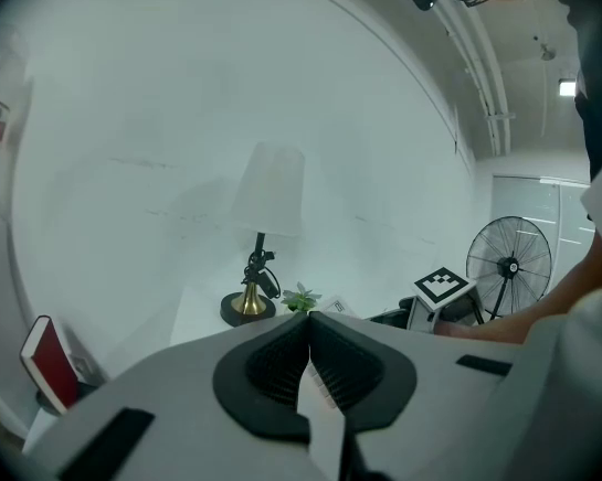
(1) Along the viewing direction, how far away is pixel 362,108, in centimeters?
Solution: Close to 54.5 centimeters.
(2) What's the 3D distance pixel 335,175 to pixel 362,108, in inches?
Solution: Just about 13.4 inches.
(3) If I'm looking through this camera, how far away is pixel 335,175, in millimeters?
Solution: Pixel 335,175 sits about 549 millimeters away.
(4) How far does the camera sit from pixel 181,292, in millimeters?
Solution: Looks like 399 millimeters.
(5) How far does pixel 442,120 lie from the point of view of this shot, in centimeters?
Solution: Its depth is about 91.9 centimeters.
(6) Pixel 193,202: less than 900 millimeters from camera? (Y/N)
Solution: Y
